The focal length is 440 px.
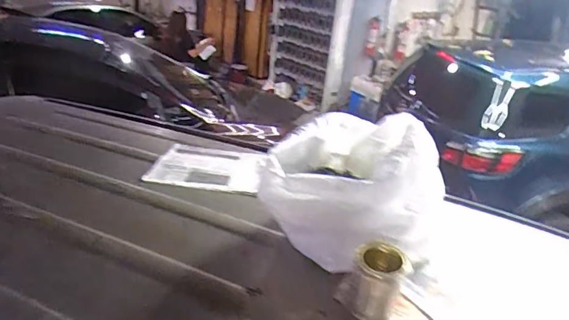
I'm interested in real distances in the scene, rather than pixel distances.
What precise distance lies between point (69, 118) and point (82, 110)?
5.8 cm

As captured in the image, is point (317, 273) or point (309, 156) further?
point (309, 156)

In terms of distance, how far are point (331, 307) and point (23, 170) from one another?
3.111ft

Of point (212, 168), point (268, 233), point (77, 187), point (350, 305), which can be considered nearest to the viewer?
point (350, 305)

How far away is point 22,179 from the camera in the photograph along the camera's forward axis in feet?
3.954

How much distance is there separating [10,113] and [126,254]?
849mm

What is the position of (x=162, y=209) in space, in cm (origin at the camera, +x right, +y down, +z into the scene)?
(-31.4, 12.8, 113.4)

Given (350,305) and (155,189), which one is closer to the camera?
(350,305)

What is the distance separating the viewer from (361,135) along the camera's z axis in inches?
44.23

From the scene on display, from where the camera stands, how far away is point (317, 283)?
2.881 feet

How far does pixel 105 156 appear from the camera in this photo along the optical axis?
1.373 meters

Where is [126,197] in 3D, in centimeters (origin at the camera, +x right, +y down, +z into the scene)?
(-41.3, 9.8, 115.3)

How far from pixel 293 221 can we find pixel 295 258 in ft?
0.266

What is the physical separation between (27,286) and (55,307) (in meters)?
0.076

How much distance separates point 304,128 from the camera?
103.4cm

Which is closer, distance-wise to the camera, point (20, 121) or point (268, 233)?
point (268, 233)

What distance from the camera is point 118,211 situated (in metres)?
1.165

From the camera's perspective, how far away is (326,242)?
88.8 cm

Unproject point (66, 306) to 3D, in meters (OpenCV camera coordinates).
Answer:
(-0.383, 0.258, 0.773)

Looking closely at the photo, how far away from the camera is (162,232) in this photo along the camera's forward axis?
45.14 inches

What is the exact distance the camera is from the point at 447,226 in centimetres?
98.8

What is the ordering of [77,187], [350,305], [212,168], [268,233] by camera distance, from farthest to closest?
1. [212,168]
2. [77,187]
3. [268,233]
4. [350,305]

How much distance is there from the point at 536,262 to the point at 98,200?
3.572 feet
